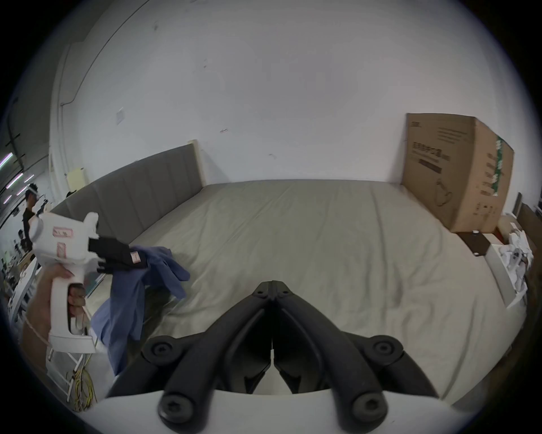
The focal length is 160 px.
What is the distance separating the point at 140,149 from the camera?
1.223 meters

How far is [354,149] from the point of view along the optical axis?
0.885 meters

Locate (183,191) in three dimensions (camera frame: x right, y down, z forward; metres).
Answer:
(-0.598, -0.178, 0.980)

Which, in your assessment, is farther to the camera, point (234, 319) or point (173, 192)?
point (173, 192)

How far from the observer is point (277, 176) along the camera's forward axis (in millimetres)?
1109

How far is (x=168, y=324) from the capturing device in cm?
27.5

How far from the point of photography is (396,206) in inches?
24.20

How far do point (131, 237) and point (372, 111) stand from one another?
1538 mm

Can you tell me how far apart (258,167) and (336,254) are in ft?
2.824

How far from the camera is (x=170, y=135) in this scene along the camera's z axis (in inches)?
43.31

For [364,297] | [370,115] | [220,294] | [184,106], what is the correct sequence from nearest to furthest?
[364,297], [220,294], [370,115], [184,106]

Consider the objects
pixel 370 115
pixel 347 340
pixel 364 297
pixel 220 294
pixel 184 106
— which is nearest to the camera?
pixel 347 340

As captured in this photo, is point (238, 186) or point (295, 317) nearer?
point (295, 317)

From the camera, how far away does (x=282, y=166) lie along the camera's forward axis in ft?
3.491

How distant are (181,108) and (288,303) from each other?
1462 mm

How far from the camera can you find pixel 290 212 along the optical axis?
2.194 feet

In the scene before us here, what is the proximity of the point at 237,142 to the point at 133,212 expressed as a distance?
0.802 meters

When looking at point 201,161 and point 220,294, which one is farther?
point 201,161

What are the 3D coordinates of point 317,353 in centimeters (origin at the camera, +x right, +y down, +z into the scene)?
(1.8, 5.2, 4.6)

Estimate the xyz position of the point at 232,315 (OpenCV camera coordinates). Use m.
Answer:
(-0.019, 0.048, 0.068)

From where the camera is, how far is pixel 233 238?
1.826ft

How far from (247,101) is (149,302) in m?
1.155

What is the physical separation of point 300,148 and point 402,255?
848 mm
